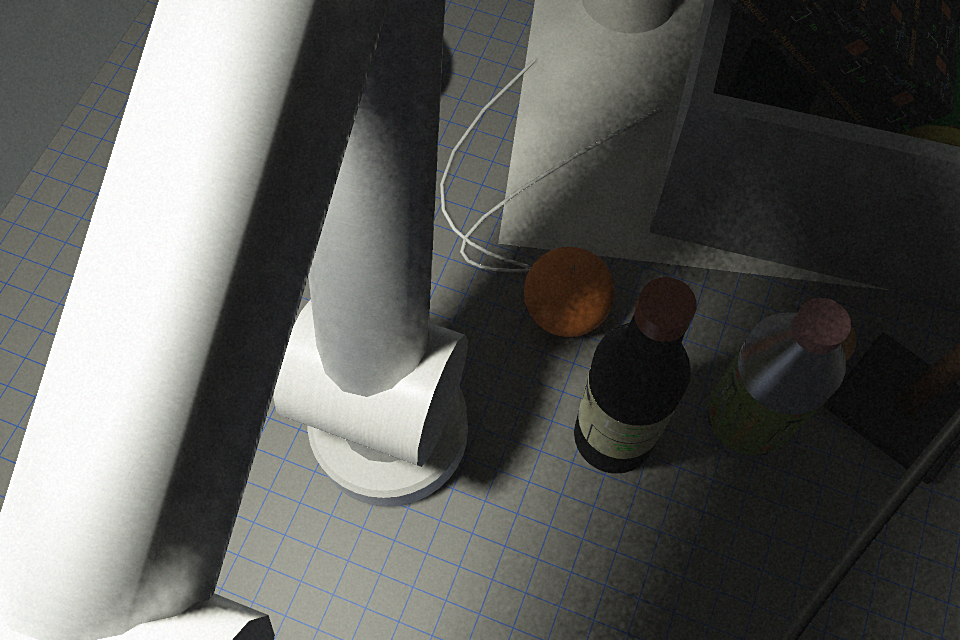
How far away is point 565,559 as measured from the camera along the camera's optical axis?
0.66 meters

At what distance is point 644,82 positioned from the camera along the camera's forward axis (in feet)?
2.73

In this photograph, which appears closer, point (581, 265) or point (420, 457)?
point (420, 457)

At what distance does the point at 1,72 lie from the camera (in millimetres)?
1623

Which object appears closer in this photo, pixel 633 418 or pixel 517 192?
pixel 633 418

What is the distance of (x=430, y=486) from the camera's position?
0.66m

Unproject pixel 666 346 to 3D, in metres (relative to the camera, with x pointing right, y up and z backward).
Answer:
(0.101, -0.014, -0.507)

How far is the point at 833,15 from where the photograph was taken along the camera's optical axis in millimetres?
619

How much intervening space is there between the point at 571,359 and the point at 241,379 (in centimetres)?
47.2

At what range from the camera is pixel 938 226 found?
0.66 m

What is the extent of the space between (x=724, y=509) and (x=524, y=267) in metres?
0.24

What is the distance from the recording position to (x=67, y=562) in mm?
259

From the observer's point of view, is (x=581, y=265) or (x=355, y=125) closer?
(x=355, y=125)

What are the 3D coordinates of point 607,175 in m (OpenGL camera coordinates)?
(0.108, 0.122, -0.794)

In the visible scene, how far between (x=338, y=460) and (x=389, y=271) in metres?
0.23

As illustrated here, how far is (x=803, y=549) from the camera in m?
0.67

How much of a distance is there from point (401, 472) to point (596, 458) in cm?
13.9
